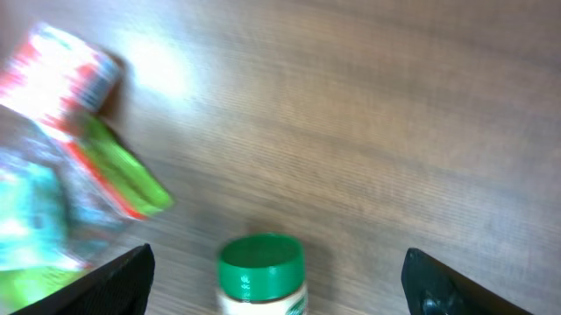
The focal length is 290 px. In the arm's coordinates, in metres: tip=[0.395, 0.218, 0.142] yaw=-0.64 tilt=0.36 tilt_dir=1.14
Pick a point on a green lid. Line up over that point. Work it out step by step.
Green lid: at (261, 269)
Going straight down, the gripper lands at: (292, 184)
Offset right in the picture ~ -0.018 m
Offset up in the picture ~ -0.047 m
Picture right, in the arm's axes = (cos(yaw), sin(yaw)) = (cos(-0.64), sin(-0.64)) = (0.802, -0.597)
Picture up, in the arm's axes = (-sin(yaw), cos(yaw)) = (0.597, 0.802)
Move = offset right * picture right + offset up * picture up = -0.018 * (0.802, -0.597) + (-0.047) * (0.597, 0.802) = (-0.042, -0.027) m
Target = tip + move = (0.395, 0.218) + (-0.042, -0.027) = (0.353, 0.191) m
Length of the move = sqrt((-0.042)**2 + (-0.027)**2) = 0.050 m
Lined up to begin with (within 0.02 m)? 0.050 >= 0.02, so no
